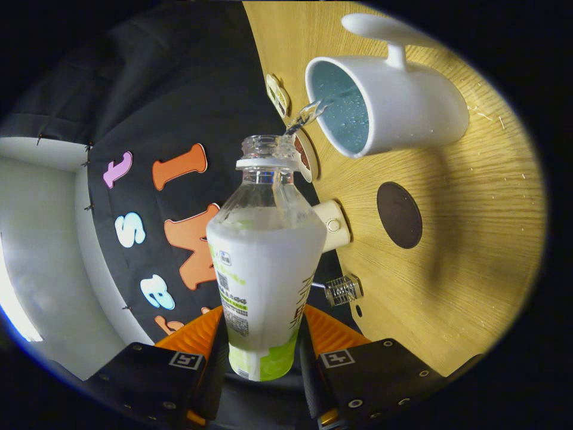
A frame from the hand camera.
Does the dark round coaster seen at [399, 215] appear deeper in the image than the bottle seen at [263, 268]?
yes
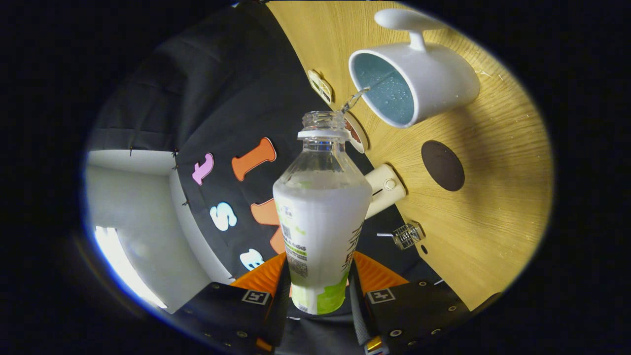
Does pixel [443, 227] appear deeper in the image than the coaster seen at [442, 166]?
yes
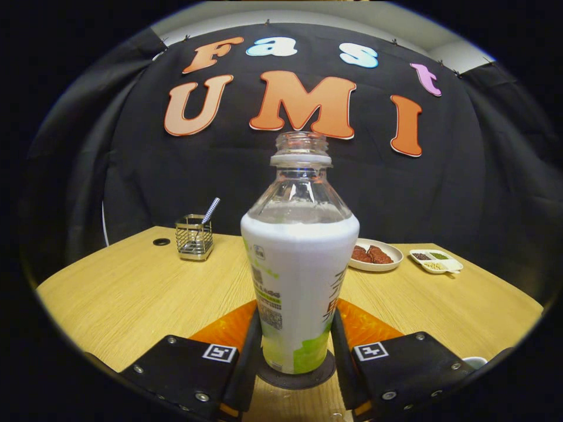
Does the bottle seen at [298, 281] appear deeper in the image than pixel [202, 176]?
no
